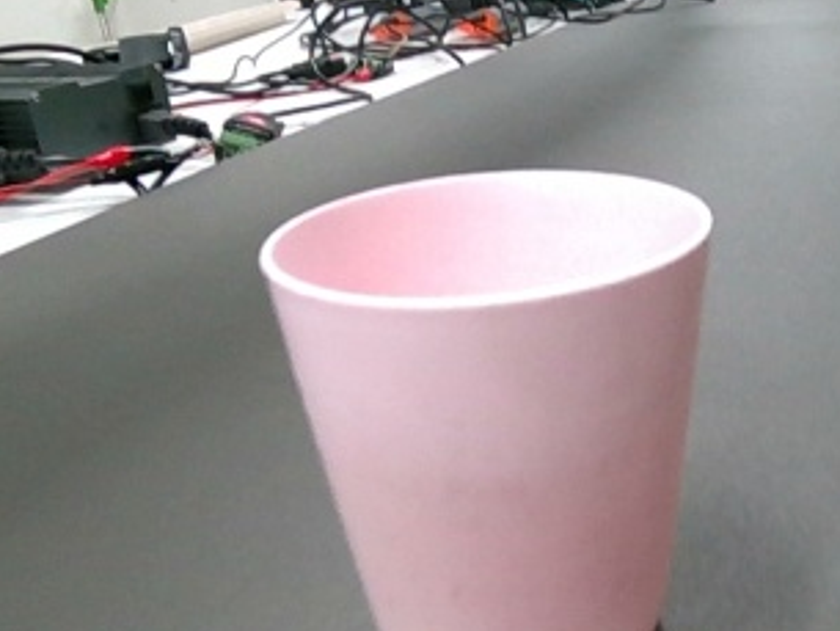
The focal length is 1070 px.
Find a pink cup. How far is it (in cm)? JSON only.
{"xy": [488, 329], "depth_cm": 14.8}
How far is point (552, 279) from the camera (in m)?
0.211
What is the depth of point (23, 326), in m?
0.407
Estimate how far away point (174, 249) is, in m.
0.488
